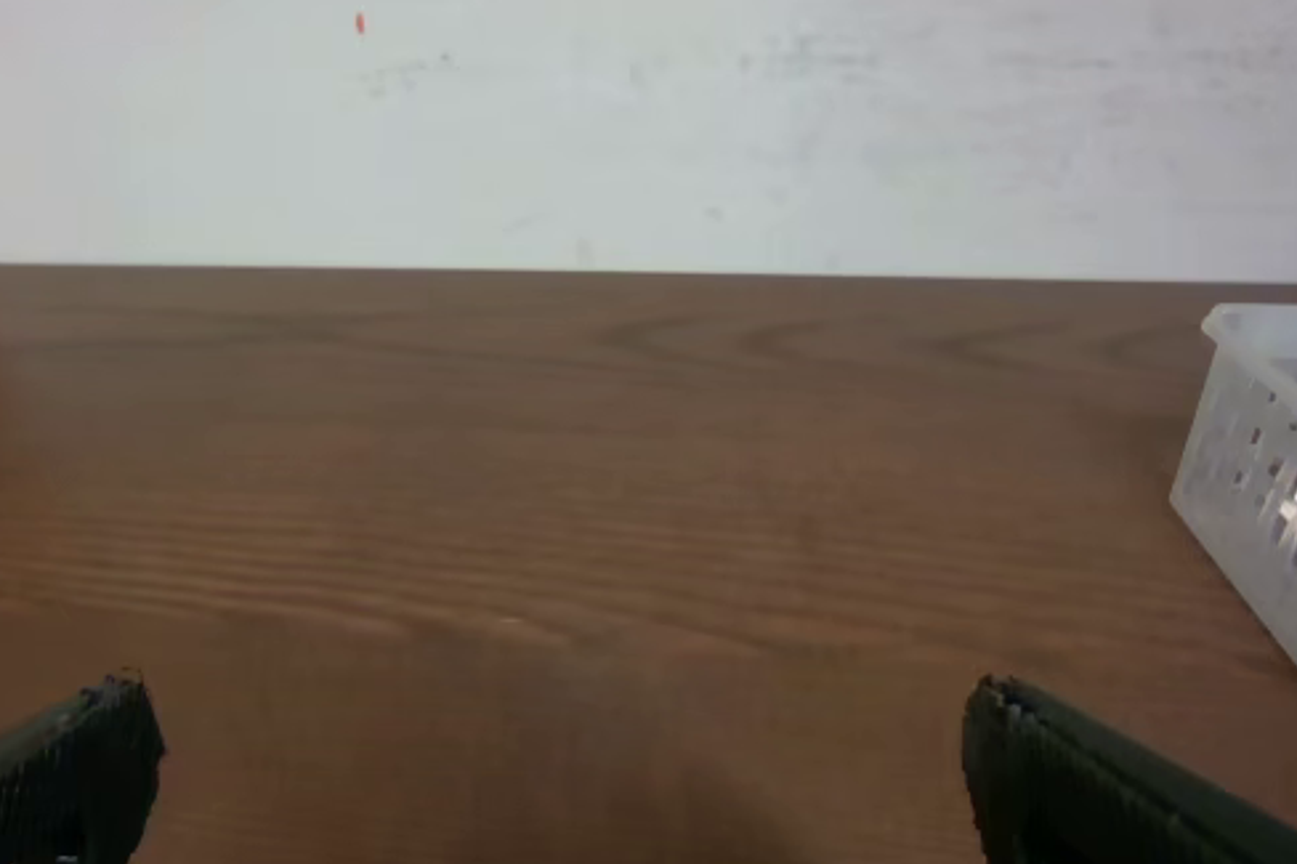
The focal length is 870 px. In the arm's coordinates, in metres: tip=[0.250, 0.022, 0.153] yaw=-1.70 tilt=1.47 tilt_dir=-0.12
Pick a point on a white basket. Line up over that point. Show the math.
White basket: at (1285, 474)
Going straight down, the gripper lands: below the image
Gap right in the image ≈ 0.255 m
Gap up in the image ≈ 0.181 m
Image right, in the arm's axes = (cos(yaw), sin(yaw)) = (cos(-1.70), sin(-1.70)) = (-0.129, -0.992)
Image up, in the arm's axes = (-sin(yaw), cos(yaw)) = (0.992, -0.129)
Move = gap right · image right + gap up · image up = 0.255 · (-0.129, -0.992) + 0.181 · (0.992, -0.129) = (0.147, -0.276) m
New position = tip + move = (0.250, 0.022) + (0.147, -0.276) = (0.397, -0.254) m
Distance to move = √(0.147² + (-0.276)²) = 0.313 m
Lined up before moving (within 0.02 m)? 0.313 ≥ 0.02, so no
